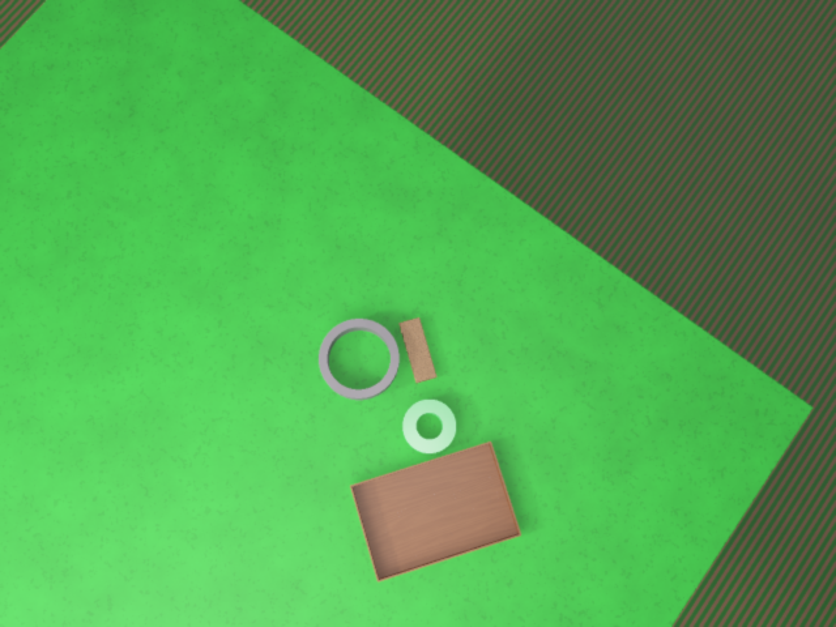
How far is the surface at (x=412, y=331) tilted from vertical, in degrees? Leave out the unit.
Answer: 90
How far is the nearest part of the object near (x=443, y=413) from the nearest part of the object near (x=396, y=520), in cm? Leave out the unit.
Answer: 0.7
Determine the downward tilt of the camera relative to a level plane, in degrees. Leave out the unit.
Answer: 78
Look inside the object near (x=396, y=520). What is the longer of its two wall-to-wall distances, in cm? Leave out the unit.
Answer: 17.0
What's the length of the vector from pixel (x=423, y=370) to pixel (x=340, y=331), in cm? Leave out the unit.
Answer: 11.1
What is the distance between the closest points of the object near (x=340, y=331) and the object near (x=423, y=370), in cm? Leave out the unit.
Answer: 1.1
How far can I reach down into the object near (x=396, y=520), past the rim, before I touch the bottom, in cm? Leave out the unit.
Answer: 1.6
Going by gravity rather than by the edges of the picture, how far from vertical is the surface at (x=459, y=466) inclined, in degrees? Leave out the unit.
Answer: 90
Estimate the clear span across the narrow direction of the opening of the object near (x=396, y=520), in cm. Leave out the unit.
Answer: 10.9
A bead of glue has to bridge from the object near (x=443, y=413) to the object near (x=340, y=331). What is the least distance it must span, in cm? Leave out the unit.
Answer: 3.7
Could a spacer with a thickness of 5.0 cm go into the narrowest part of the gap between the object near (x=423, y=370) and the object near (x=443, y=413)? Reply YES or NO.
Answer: NO.
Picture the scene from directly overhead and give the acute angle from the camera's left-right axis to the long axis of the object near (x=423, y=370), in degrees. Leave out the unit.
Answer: 74
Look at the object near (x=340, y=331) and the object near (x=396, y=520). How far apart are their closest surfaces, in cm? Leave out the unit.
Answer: 9.2
